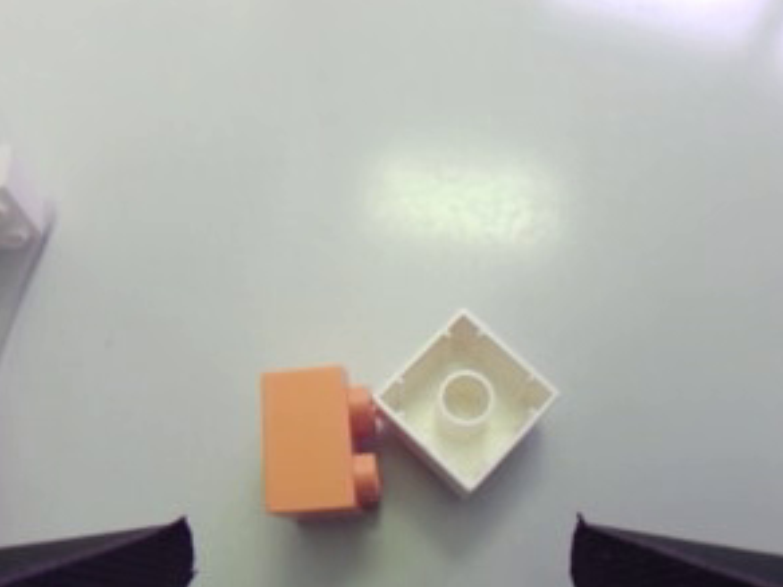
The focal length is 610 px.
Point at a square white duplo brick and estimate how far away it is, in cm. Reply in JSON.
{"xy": [465, 400], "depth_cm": 14.5}
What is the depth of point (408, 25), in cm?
20.4
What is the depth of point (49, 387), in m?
0.170
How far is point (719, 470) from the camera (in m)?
0.152
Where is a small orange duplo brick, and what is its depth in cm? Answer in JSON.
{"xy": [312, 446], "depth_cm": 12.9}
